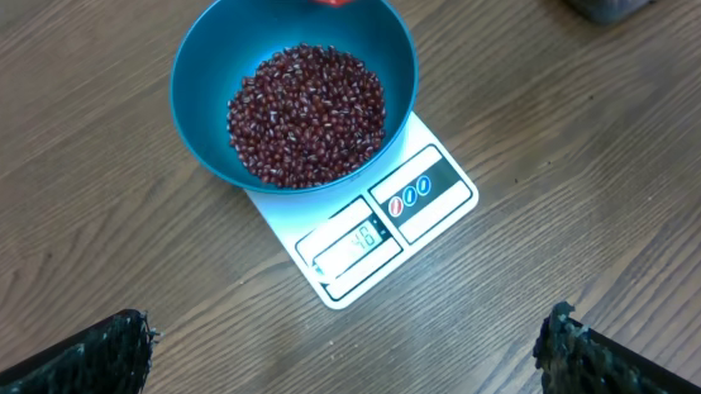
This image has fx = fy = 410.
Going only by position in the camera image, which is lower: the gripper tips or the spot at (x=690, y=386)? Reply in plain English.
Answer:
In the camera image, the spot at (x=690, y=386) appears lower than the gripper tips.
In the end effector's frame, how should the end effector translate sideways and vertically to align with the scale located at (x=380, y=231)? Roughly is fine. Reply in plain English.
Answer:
Go 2 cm to the right and 10 cm down.
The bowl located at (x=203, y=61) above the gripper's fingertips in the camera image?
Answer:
Yes.
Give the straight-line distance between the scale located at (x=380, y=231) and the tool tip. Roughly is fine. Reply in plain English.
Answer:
Something like 23 cm.
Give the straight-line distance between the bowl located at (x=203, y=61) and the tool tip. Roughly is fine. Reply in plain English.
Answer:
Something like 27 cm.
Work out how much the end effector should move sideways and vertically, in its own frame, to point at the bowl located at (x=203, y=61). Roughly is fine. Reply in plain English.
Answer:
Aligning the claw with the bowl located at (x=203, y=61) in the gripper's frame takes 11 cm to the left and 2 cm up.
